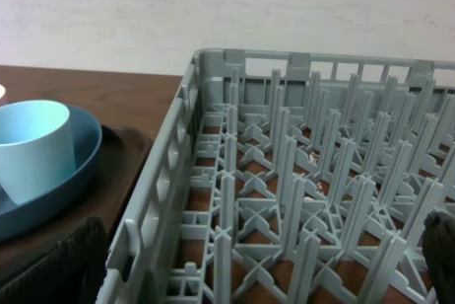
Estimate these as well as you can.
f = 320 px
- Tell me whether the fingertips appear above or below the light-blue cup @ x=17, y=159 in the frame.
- Below.
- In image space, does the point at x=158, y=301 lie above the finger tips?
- No.
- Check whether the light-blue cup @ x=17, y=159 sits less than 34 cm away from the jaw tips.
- Yes.
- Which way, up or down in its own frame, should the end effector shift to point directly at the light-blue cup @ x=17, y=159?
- Down.
